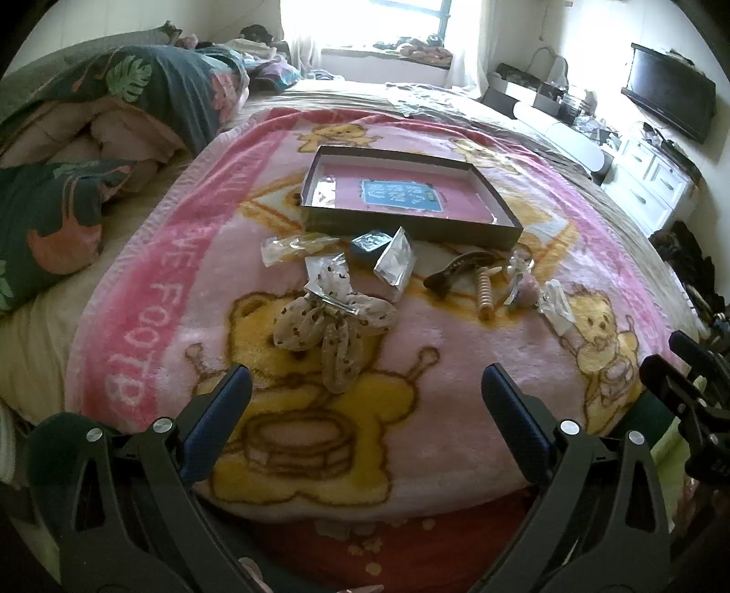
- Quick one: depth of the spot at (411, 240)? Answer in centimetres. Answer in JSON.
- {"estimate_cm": 35.0}
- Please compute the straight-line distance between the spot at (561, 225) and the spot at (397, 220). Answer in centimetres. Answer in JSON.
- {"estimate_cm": 38.6}
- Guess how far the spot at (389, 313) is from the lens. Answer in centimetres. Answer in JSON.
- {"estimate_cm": 24.7}
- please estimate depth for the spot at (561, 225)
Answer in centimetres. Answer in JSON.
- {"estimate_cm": 45.5}
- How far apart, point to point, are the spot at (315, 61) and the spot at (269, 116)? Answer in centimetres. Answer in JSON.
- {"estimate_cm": 217.9}
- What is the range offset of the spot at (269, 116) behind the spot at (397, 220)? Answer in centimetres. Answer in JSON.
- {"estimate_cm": 31.0}
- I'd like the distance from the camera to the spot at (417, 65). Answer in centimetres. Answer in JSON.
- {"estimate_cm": 212.8}
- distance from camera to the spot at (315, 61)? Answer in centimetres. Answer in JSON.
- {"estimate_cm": 198.9}
